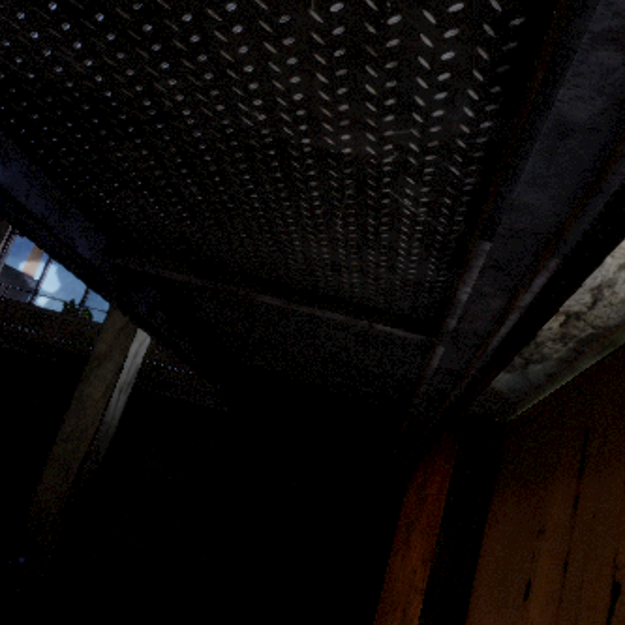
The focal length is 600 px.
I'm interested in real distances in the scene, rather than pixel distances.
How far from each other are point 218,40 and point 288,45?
0.61ft

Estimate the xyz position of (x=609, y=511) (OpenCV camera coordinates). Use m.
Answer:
(1.01, 0.68, 1.90)

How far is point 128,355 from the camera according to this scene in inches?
317

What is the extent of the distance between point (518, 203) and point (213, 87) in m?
0.89

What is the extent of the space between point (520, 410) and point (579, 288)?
6.45 feet

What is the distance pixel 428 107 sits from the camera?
1.50 metres

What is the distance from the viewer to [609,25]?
99cm

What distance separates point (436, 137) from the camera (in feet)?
5.27

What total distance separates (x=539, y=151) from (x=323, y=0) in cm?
57

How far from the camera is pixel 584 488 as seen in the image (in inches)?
86.5

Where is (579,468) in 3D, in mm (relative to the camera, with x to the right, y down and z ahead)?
(1102, 643, 2327)

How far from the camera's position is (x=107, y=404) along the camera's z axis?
7862 millimetres

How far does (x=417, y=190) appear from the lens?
188 centimetres

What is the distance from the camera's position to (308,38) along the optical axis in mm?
1425

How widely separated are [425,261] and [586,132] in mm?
1131

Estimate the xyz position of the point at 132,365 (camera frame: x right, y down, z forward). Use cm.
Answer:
(-231, 72, 821)

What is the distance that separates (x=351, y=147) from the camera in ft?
5.83
